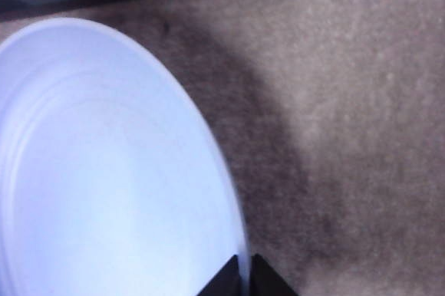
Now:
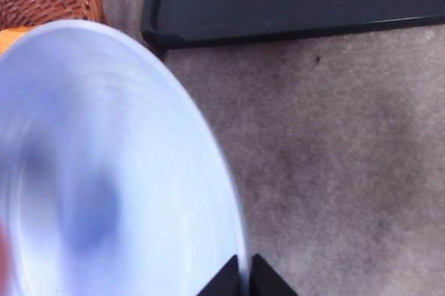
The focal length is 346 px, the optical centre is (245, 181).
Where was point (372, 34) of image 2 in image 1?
out of view
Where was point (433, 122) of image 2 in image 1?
[318, 118]
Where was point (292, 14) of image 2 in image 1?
out of view
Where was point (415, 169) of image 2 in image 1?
[301, 186]
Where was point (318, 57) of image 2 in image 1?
[167, 26]
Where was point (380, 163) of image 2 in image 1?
[259, 179]
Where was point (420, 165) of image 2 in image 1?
[306, 180]
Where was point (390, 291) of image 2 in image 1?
out of view
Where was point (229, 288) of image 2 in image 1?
on the gripper
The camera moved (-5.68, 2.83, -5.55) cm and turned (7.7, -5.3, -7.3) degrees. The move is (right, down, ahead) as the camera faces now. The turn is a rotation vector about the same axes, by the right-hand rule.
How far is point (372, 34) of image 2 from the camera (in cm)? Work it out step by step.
In image 1: out of view, so can't triangulate
Estimated depth ≈ 19.9 cm
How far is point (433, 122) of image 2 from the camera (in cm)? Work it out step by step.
In image 1: (318, 118)
Lens distortion: small
With the camera's turn undone = (318, 118) rotated by (-7.7, 5.3, 7.3) degrees = (356, 176)
Parallax in x = 356 - 433 = -77 px
Pixels from centre = 356 - 245 = 111 px
Depth = (focal length · move right - pixels from centre · move ahead) / parallax = (346 · (-5.68) - 111 · (-5.55)) / (-77) = (-1965.28 - (-616.05)) / (-77) = -1349.23 / (-77) = 17.5 cm
